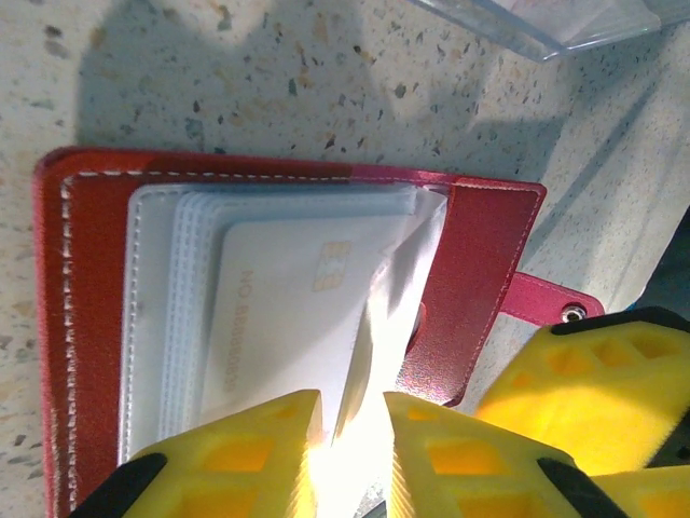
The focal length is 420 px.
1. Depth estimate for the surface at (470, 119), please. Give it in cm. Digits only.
12.3
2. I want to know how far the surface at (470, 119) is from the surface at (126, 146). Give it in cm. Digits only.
9.4
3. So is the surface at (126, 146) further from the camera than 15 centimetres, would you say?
No.
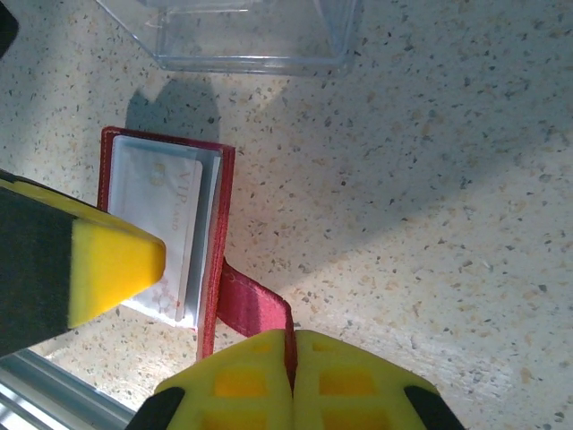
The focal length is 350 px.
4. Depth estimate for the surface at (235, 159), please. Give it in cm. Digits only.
17.5
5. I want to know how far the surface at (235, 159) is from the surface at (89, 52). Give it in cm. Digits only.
12.4
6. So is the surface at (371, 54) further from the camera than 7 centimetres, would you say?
Yes.
